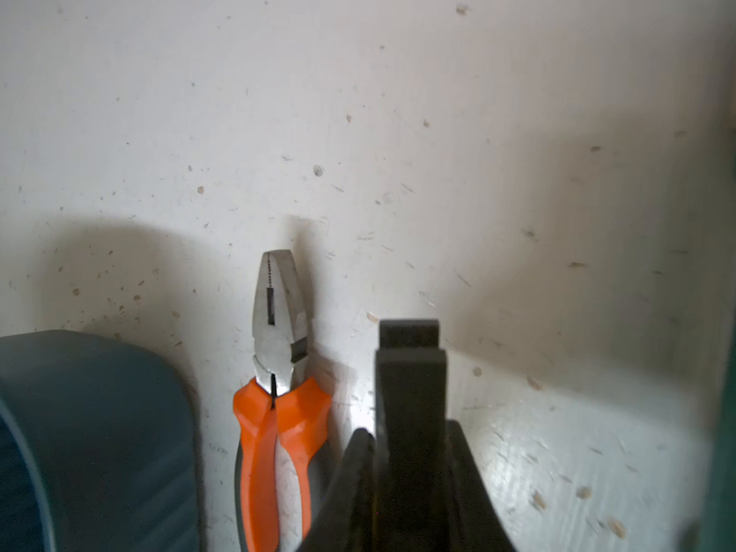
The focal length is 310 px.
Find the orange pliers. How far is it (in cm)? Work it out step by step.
Pixel: (281, 405)
Opposite edges: (233, 401), (330, 400)
Span in the image = sqrt((330 - 233)^2 + (401 - 400)^2) = 97 px
Actual span: about 4.4 cm
Distance from the camera = focal length * actual span / span in the image = 310 * 4.4 / 97 = 14.1 cm
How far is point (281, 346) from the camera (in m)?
0.13
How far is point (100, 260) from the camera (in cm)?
18.6
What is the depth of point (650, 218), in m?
0.10
